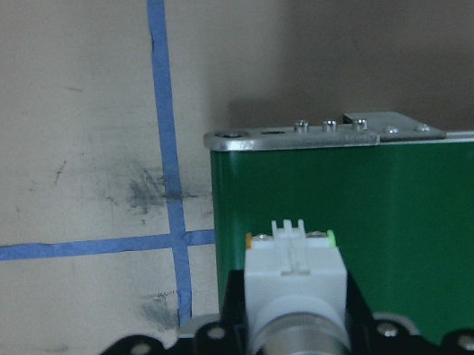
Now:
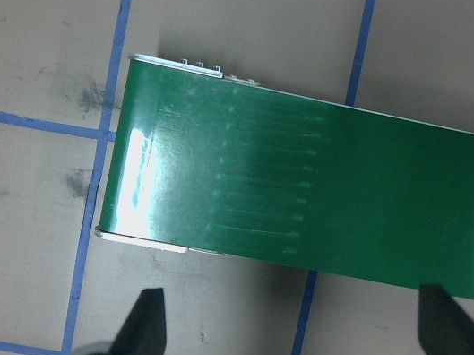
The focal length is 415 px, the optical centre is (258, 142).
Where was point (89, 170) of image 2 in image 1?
[172, 292]
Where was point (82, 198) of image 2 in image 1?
[173, 330]
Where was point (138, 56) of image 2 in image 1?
[223, 144]
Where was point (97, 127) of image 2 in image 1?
[167, 231]
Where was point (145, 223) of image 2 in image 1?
out of view
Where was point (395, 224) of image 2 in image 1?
out of view
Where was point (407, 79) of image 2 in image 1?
out of view
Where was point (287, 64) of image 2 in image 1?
[436, 64]
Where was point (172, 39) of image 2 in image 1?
[247, 72]
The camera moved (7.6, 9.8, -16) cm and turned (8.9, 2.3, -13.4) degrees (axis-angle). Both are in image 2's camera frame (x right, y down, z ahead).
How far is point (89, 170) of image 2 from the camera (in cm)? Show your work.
Same point in image 1: (172, 292)
Lens distortion: small
With the camera's turn undone = (172, 292) rotated by (-8.9, -2.3, 13.4) degrees = (105, 343)
Shift in y = 343 − 170 = 173 px
Pixels from centre = 343 − 142 = 201 px
Depth = (focal length × move down − pixels from centre × move ahead) ÷ shift = (415 × 9.8 − 201 × (-16)) ÷ 173 = (4067 − (-3216)) ÷ 173 = 7283 ÷ 173 = 42.1 cm
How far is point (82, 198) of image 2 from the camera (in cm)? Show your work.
Same point in image 1: (173, 330)
Lens distortion: small
With the camera's turn undone = (173, 330) rotated by (-8.9, -2.3, 13.4) degrees = (94, 386)
Shift in y = 386 − 198 = 188 px
Pixels from centre = 386 − 142 = 244 px
Depth = (focal length × move down − pixels from centre × move ahead) ÷ shift = (415 × 9.8 − 244 × (-16)) ÷ 188 = (4067 − (-3904)) ÷ 188 = 7971 ÷ 188 = 42.4 cm
